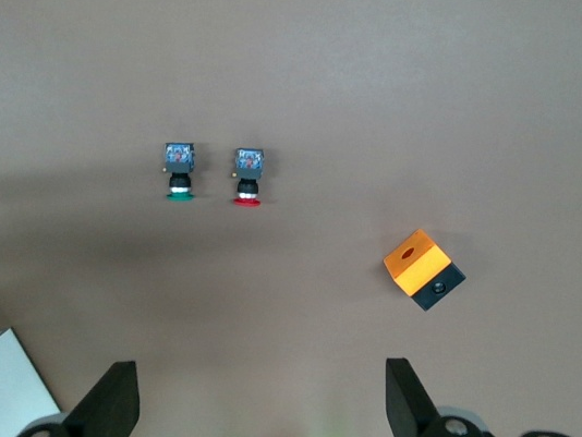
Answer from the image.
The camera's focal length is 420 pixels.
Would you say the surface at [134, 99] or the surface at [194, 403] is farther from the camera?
surface at [194, 403]
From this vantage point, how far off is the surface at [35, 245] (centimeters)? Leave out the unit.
62.7
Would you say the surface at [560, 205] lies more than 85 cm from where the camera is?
No.
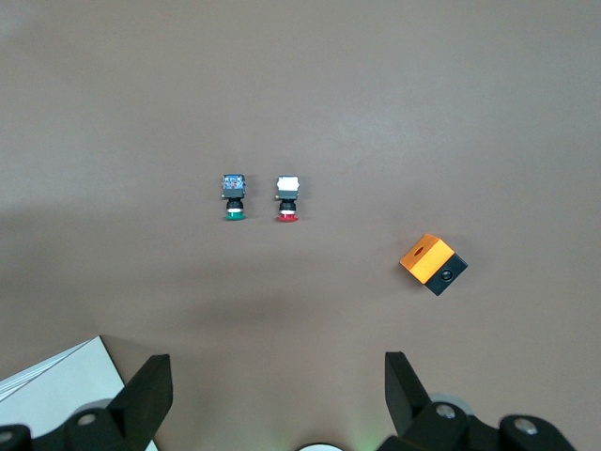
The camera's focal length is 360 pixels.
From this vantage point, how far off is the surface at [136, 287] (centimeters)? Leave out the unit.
68.7
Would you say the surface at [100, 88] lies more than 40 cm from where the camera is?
Yes.
